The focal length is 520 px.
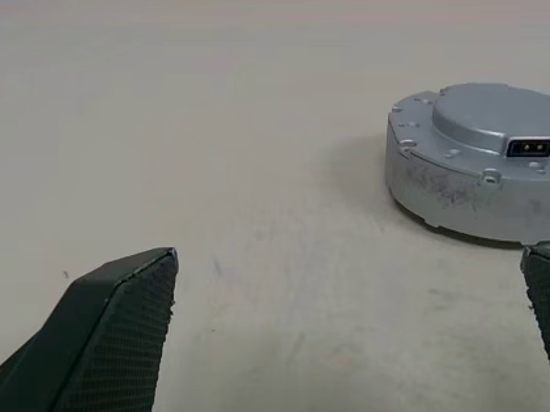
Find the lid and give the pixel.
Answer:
(503,161)

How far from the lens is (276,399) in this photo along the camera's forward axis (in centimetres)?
12.8

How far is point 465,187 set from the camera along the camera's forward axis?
6.60 inches

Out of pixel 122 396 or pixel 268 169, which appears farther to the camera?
pixel 268 169

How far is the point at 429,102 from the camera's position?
0.21 meters

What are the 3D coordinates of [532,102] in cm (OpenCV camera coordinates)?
(9.6, -3.9, 18.7)

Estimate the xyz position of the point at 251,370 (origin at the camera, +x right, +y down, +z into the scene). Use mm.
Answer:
(-6, 44, 136)

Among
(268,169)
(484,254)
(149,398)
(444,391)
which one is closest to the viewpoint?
(149,398)

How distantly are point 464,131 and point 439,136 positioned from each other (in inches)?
0.43

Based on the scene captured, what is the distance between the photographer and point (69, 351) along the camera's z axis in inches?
2.55

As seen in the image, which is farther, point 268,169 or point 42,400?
point 268,169

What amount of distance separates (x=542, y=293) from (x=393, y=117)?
12.0 cm

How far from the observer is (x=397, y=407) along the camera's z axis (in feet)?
0.40

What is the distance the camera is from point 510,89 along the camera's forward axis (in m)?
0.20

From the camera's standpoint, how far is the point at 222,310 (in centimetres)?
15.6

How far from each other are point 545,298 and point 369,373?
5.6 centimetres

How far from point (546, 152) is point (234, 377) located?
0.406ft

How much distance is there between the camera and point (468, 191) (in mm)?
168
